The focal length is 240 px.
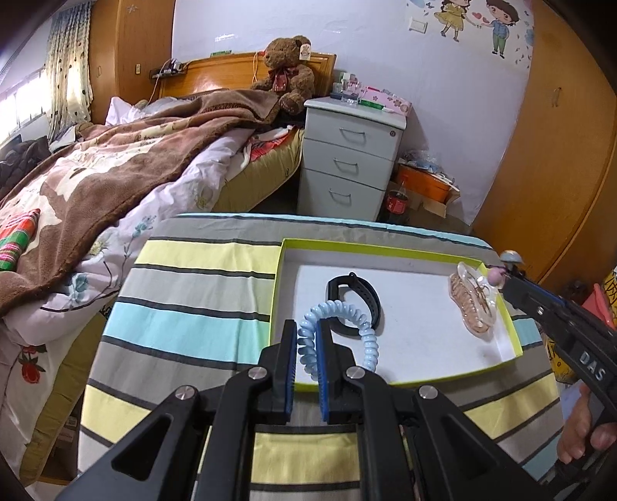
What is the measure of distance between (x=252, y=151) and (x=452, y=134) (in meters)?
1.07

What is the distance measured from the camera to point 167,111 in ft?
2.84

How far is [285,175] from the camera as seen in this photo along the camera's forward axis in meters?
0.93

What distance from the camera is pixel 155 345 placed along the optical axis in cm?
18.4

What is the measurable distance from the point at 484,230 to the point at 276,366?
1.40 meters

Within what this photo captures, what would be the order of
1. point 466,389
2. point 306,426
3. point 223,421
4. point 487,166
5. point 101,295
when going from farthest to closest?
point 487,166 > point 101,295 > point 466,389 > point 306,426 > point 223,421

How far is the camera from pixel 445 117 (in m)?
0.93

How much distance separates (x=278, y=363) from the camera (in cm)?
8.5

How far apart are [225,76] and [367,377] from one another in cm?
178.4

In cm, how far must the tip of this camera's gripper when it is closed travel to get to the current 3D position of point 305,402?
8.7

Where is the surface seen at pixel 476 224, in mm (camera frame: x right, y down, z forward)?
(1056, -250, 1174)

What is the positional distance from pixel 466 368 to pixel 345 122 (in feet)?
2.93

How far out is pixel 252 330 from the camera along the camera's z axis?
21.1cm

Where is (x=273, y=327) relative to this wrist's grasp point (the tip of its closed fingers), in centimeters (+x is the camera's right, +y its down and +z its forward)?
(-2.6, 1.8, 6.5)

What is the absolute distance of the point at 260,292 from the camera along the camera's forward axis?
241 millimetres

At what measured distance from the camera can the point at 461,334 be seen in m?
0.22

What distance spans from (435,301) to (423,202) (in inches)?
38.88

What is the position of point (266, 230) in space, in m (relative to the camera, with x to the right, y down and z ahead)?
(-0.051, -0.047, 0.310)

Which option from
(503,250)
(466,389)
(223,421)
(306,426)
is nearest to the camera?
(223,421)

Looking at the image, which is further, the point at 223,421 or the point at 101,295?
the point at 101,295

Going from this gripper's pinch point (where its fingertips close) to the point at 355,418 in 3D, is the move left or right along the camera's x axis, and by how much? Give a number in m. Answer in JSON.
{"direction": "right", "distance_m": 0.017}

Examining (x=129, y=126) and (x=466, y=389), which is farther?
(x=129, y=126)

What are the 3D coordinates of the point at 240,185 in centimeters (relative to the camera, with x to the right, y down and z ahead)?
(-20.9, -25.7, 71.4)

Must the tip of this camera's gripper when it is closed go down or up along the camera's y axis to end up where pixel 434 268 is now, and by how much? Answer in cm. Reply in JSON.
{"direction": "up", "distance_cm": 3.0}

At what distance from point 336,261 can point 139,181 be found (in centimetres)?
55.6

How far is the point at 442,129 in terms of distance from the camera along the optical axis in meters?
0.99

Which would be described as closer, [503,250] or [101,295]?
[101,295]
